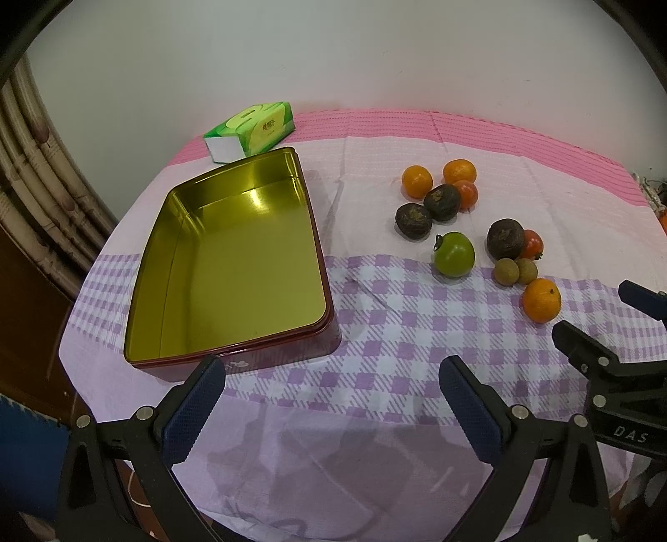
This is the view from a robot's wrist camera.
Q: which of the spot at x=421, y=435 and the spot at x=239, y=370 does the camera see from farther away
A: spot at x=239, y=370
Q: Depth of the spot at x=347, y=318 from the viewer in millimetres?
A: 200
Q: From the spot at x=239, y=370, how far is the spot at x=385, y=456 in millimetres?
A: 122
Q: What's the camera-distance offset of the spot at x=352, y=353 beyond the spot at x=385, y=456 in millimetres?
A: 44
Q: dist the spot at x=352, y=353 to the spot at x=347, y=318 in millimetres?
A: 30
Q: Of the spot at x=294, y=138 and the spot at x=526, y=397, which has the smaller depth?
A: spot at x=526, y=397
